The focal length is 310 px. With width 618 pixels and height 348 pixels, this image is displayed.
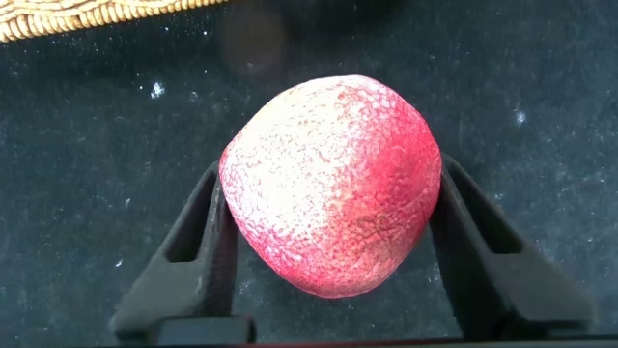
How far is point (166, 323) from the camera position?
6.4 centimetres

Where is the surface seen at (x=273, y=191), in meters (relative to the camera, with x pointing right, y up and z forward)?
(-0.008, -0.005, 0.085)

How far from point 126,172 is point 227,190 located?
0.218 feet

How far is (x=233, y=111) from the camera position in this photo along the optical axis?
0.133m

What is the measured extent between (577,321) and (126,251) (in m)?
0.156

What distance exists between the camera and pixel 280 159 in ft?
0.278

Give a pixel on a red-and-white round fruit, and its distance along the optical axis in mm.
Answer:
(328, 184), 81 mm

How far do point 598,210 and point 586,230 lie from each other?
0.037 feet

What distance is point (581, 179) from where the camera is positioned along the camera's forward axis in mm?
147

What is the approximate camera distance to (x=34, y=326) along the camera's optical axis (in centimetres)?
14.3

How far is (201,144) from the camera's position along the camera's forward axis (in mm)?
134

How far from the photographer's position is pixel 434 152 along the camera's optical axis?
0.094m

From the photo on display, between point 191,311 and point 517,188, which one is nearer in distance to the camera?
point 191,311

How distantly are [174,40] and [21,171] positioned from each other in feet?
0.283

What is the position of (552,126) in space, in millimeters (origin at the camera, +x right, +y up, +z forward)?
(115, 21, 142)

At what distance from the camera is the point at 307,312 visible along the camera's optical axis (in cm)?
15.1

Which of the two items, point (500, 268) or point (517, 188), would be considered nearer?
point (500, 268)
